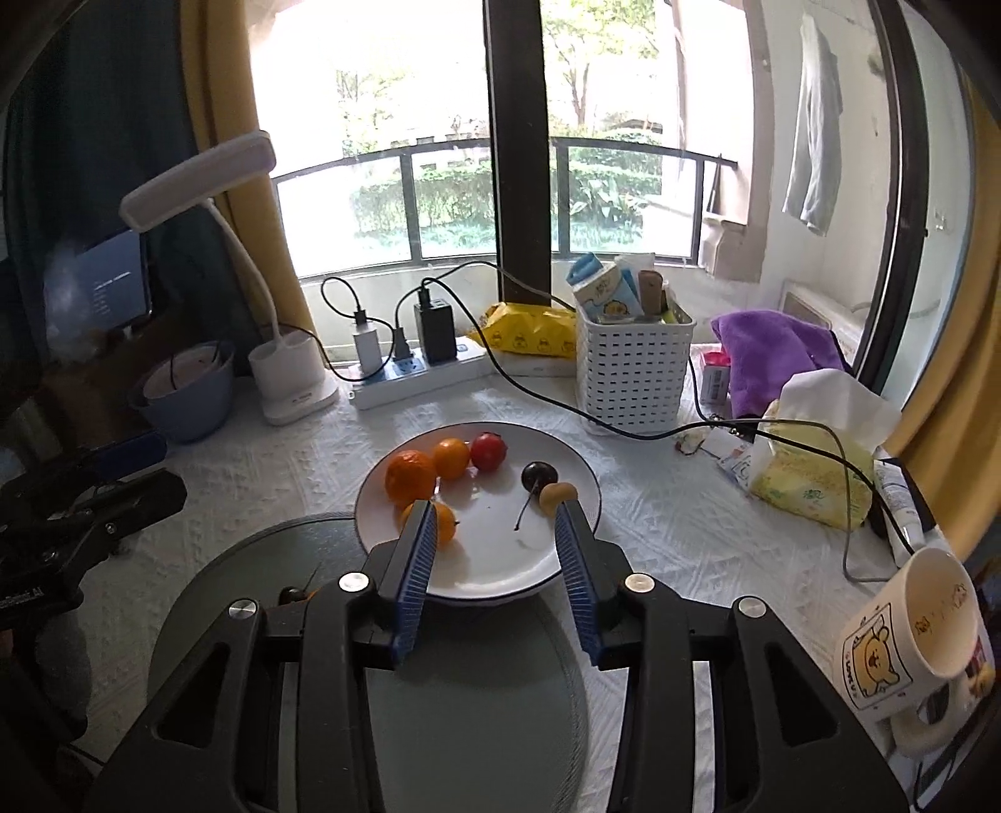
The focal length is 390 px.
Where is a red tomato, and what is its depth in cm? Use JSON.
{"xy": [488, 452], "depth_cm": 31.9}
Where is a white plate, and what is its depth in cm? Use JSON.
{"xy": [501, 563], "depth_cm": 24.7}
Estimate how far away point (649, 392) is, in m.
0.333
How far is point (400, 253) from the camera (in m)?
1.844
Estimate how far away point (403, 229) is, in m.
1.765
